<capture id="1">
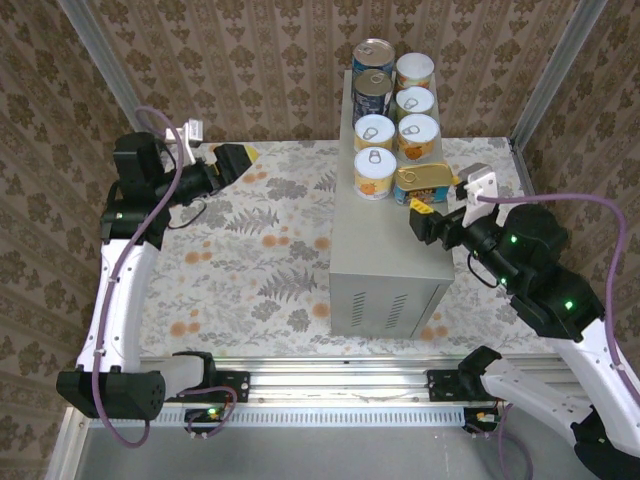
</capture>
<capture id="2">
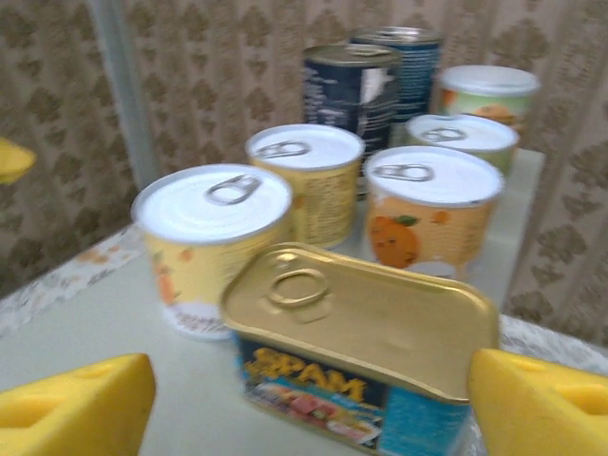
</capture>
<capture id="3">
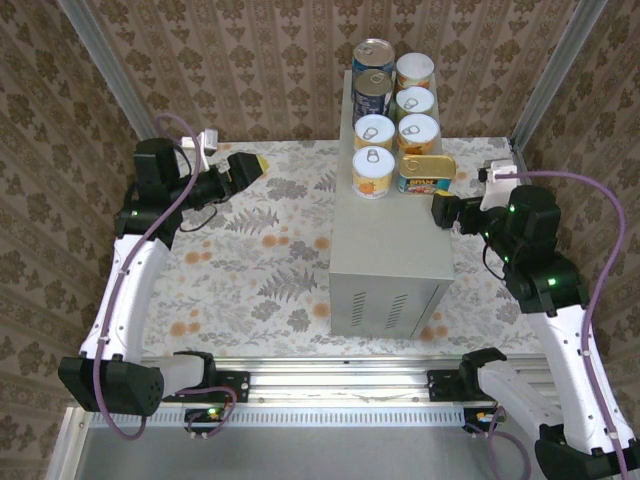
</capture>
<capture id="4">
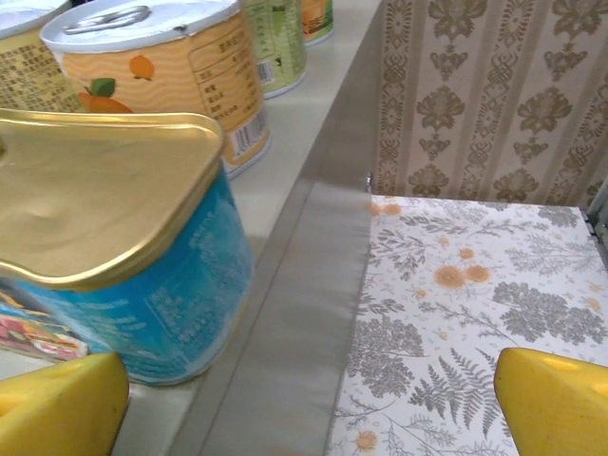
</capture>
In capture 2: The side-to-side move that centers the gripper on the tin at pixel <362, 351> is 2 centimeters right.
